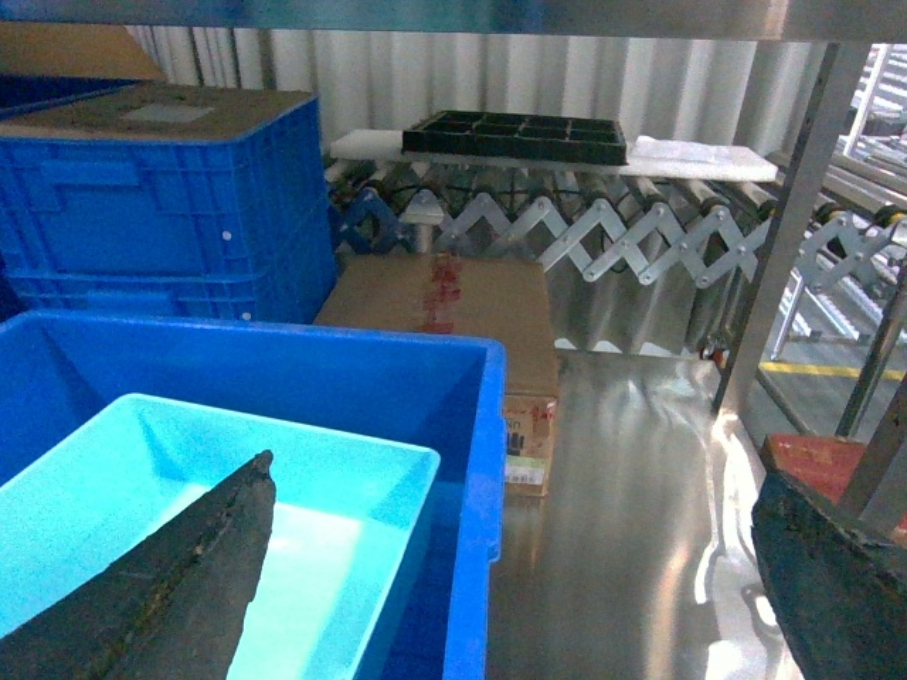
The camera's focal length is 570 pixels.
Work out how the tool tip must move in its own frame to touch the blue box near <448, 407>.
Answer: Move the gripper 2.7 cm left, 24.3 cm down and 36.2 cm forward.
